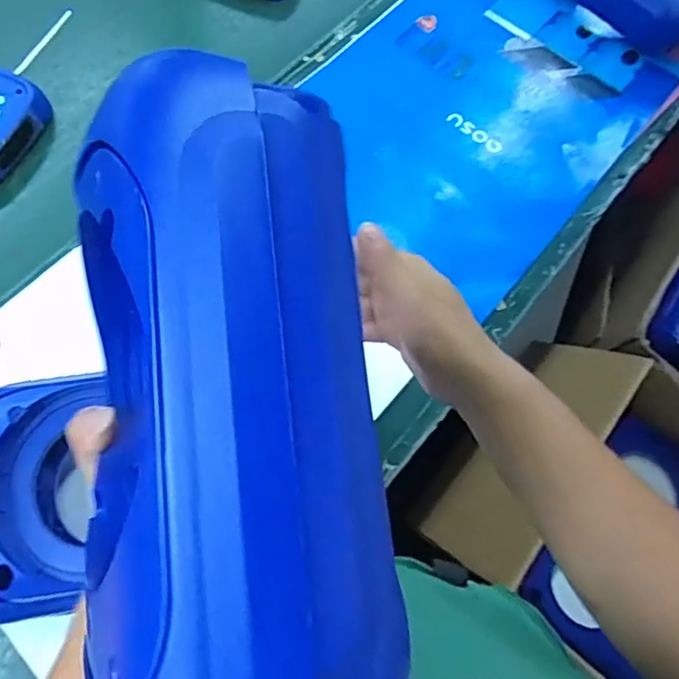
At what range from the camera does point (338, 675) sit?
7.55 inches

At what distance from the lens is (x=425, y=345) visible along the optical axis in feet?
1.18

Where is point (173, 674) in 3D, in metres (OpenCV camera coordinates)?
(-0.048, 0.092, 0.183)

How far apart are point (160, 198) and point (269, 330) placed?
0.06m

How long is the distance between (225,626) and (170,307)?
9.0cm

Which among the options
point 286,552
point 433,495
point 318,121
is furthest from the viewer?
point 433,495

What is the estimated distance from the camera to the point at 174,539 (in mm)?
183

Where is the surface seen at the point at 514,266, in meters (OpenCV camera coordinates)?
(0.190, -0.086, 0.694)

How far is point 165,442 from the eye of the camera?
0.18 m

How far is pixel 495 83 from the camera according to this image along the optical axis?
2.429ft

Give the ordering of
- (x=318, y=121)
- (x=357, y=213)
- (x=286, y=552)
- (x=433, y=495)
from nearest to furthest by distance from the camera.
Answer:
(x=286, y=552) < (x=318, y=121) < (x=357, y=213) < (x=433, y=495)

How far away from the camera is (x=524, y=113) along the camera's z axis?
2.384ft

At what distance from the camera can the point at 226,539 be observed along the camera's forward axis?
0.595 feet

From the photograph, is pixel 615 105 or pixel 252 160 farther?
pixel 615 105

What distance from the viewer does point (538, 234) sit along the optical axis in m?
0.70

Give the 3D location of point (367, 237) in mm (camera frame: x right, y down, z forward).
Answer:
(16, -61, 358)

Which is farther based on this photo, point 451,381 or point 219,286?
point 451,381

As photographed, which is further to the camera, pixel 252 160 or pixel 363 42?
pixel 363 42

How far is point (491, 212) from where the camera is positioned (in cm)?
69.9

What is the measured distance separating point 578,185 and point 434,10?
29.1 cm

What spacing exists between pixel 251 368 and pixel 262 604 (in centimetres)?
6.4

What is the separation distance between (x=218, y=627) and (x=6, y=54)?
1019 millimetres

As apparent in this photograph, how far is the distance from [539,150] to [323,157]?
1.868 ft
